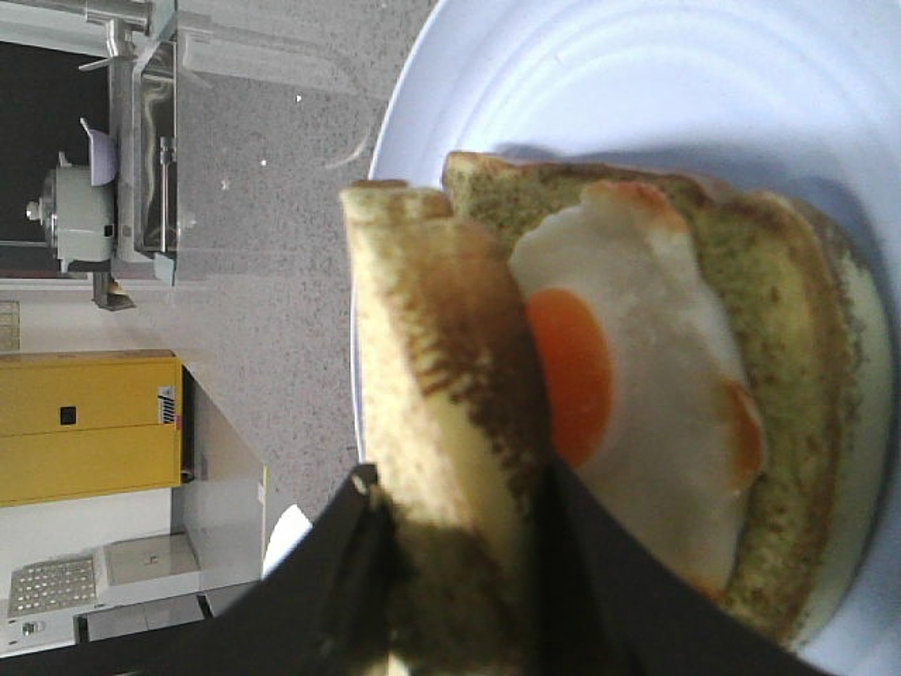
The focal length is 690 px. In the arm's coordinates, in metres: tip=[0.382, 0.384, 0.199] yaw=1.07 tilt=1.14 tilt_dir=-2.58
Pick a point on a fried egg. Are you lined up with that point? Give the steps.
Fried egg: at (634, 382)
Where the gripper would land if lowered straight down: (620, 495)
Offset right in the picture ≈ 0.004 m
Offset up in the picture ≈ 0.022 m
Picture right, in the arm's axes = (cos(yaw), sin(yaw)) = (cos(1.07), sin(1.07)) = (0.480, 0.877)
Picture up, in the arm's axes = (-sin(yaw), cos(yaw)) = (-0.877, 0.480)
Move = offset right * picture right + offset up * picture up = 0.004 * (0.480, 0.877) + 0.022 * (-0.877, 0.480) = (-0.017, 0.014) m
New position = tip + move = (0.382, 0.384) + (-0.017, 0.014) = (0.365, 0.398) m
Length of the move = sqrt((-0.017)^2 + 0.014^2) = 0.022 m
Lined up (within 0.02 m)? 0.022 >= 0.02, so no
